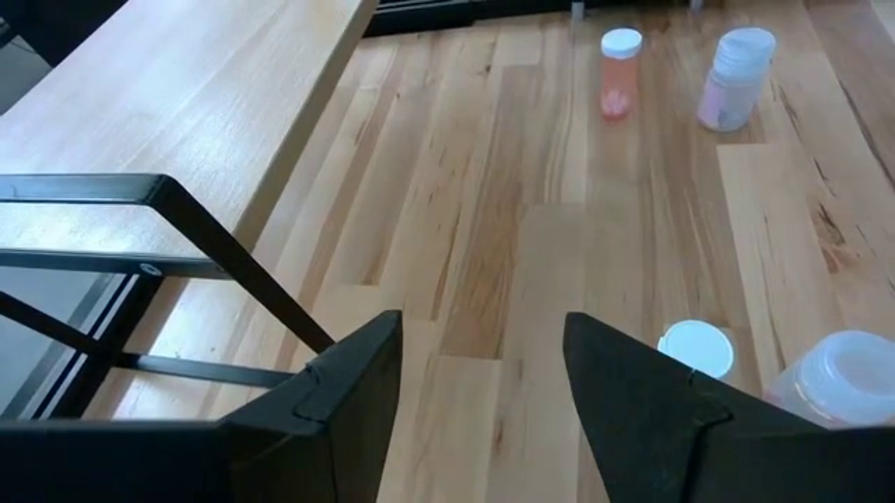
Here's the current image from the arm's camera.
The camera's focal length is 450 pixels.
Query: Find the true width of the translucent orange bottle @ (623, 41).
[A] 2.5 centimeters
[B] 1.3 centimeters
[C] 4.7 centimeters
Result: A
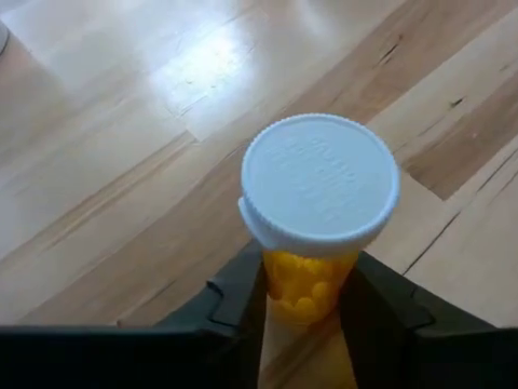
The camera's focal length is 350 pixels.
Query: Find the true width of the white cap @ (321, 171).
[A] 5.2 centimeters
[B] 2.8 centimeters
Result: B
